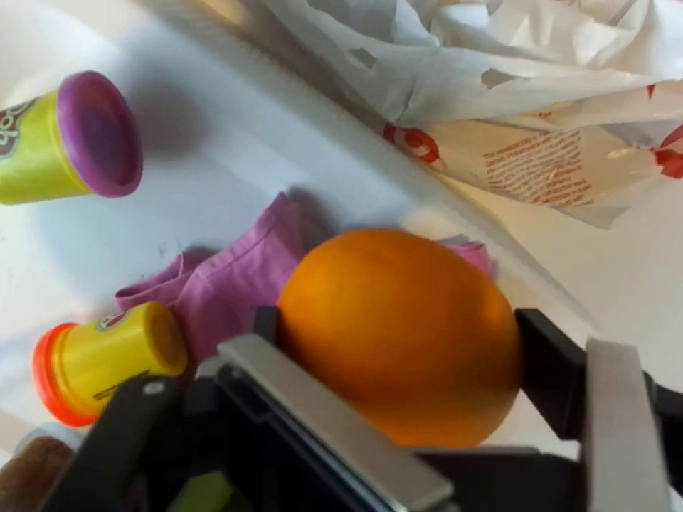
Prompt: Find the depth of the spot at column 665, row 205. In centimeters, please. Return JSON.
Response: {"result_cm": 40.7}

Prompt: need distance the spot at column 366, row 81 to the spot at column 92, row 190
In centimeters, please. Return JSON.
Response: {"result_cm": 16.9}

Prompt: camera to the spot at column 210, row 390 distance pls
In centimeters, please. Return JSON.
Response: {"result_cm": 11.4}

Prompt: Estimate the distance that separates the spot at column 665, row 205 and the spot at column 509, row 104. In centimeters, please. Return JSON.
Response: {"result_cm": 18.7}

